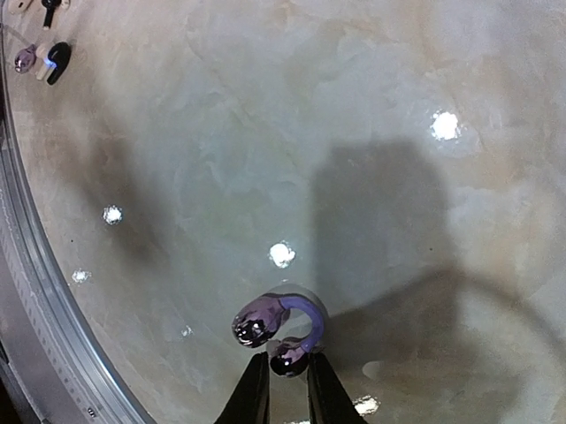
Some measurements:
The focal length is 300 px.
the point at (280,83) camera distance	8.9 cm
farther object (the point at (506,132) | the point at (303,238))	The point at (303,238)
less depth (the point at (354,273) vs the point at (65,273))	The point at (354,273)
